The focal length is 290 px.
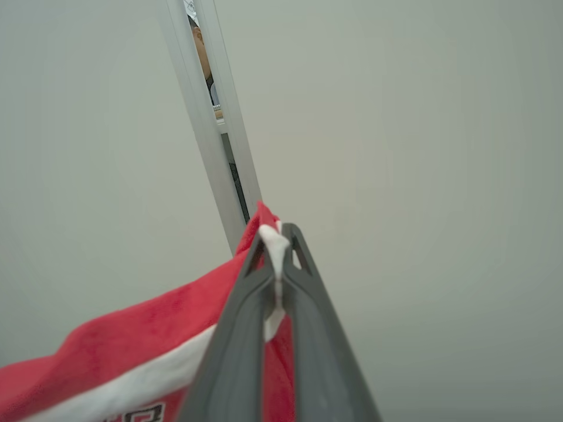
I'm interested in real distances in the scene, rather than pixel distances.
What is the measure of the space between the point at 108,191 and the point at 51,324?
46.9cm

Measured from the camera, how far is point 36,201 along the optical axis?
58.3 centimetres

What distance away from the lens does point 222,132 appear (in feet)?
1.526

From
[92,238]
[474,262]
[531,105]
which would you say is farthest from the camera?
[92,238]

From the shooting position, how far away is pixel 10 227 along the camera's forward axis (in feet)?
2.048

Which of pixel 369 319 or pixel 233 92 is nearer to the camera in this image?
pixel 233 92

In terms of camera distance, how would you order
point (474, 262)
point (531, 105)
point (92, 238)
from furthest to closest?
point (92, 238), point (474, 262), point (531, 105)

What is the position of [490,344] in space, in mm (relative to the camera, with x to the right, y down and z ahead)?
(368, 234, 508)

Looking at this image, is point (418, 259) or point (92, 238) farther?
point (92, 238)

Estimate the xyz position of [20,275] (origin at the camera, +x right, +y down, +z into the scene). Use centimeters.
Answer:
(-65.3, 16.3, 67.7)

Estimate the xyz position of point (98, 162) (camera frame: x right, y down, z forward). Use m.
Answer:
(-0.343, -0.091, 0.524)

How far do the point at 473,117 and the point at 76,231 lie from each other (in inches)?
29.38

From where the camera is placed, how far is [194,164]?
1.618ft

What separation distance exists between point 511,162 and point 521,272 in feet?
0.590

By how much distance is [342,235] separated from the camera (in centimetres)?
48.8

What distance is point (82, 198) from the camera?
22.09 inches

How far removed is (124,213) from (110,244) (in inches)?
3.57

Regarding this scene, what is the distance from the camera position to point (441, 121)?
40.3 centimetres

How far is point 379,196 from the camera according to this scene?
454 mm

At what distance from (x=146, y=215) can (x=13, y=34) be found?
0.384 meters

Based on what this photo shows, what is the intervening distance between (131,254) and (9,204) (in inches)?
12.19

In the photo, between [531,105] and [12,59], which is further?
[12,59]

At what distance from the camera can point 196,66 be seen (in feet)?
1.415
